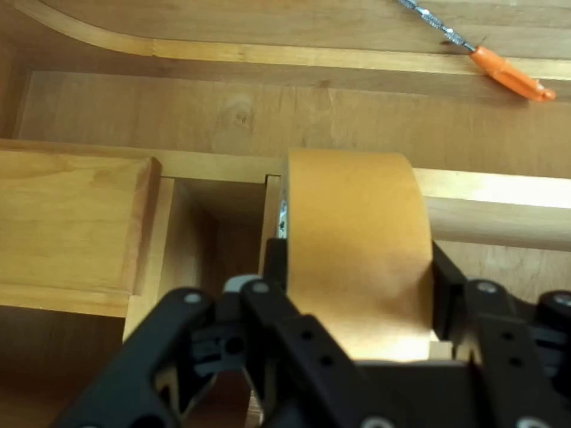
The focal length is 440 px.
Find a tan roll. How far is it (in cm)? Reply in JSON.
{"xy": [360, 251], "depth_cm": 14.9}
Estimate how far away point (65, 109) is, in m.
0.442
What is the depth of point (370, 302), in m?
0.144
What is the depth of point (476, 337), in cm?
9.6
